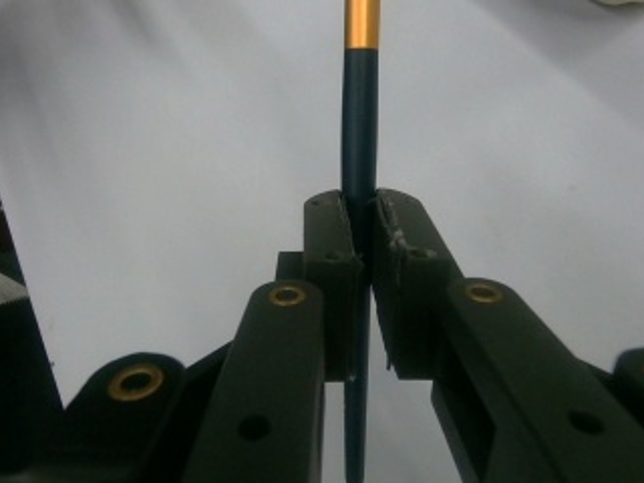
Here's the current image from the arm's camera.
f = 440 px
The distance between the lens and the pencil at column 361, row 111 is 8 cm.
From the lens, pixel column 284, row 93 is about 22 cm away.
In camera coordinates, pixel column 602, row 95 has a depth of 17 cm.
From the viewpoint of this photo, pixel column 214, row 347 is 19 cm away.
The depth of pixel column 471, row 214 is 17 cm.
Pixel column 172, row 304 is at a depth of 20 cm.
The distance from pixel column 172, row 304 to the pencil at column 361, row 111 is 15 cm.
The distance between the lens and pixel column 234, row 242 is 20 cm.
